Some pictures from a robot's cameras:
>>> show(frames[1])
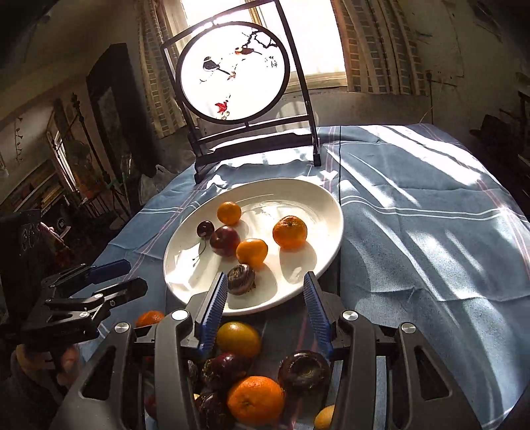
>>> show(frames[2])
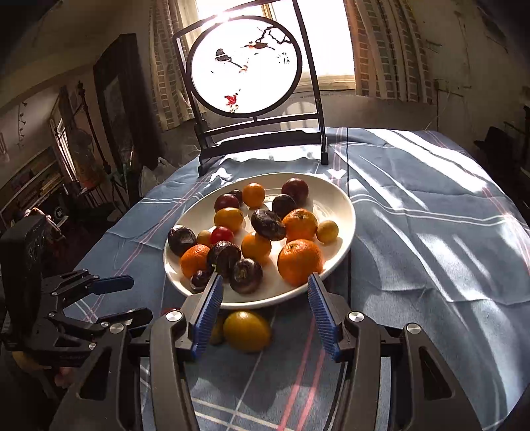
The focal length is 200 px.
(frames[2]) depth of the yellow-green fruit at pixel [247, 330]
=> About 14.7cm from the camera.
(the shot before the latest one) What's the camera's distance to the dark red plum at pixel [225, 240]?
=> Somewhere near 26.1cm.
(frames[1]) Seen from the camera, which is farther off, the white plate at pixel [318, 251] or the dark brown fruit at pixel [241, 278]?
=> It's the white plate.
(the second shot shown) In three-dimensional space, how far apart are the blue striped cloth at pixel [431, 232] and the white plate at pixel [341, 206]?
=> It comes to 13.8cm.
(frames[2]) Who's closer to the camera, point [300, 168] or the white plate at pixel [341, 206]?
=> The white plate at pixel [341, 206].
